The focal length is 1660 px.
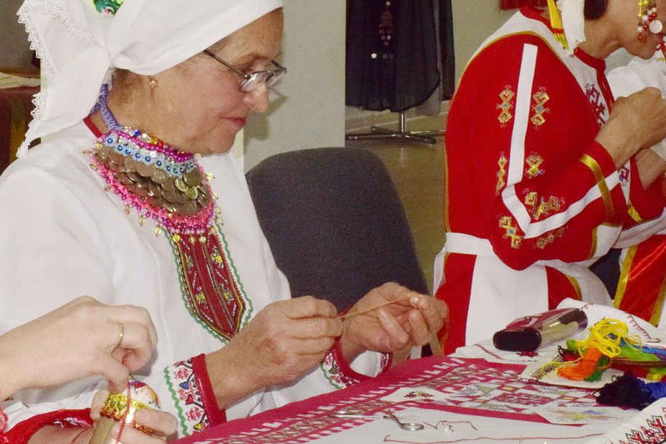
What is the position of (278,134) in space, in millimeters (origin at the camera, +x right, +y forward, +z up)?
(-125, 3842, 201)

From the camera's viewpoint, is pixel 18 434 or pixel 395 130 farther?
pixel 395 130

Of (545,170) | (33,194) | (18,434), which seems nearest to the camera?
(18,434)

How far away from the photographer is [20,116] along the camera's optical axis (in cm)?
558

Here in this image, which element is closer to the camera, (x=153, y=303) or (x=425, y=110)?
(x=153, y=303)

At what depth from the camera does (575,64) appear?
11.0ft

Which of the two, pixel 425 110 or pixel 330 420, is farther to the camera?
pixel 425 110

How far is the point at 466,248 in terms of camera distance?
3.34 m

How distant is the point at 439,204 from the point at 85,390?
4.56 metres

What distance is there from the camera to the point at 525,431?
6.86 feet

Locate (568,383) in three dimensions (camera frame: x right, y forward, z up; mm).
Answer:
(330, 2323, -227)

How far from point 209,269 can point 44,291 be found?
0.31m

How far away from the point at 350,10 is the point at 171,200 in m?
5.37

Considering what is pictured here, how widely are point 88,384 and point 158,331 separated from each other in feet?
0.42

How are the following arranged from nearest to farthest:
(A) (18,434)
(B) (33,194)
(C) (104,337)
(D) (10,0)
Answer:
(C) (104,337) < (A) (18,434) < (B) (33,194) < (D) (10,0)

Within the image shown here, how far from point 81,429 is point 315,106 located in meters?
1.99

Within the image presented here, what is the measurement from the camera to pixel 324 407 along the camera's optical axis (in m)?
2.23

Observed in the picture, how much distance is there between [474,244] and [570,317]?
30.7 inches

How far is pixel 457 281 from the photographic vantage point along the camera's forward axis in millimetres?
3353

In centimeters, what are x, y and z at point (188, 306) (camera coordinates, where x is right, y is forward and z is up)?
(-22, 252, -13)

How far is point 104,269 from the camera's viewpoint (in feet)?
8.00

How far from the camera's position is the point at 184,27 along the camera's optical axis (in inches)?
94.4

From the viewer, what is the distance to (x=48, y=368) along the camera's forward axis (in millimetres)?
1667
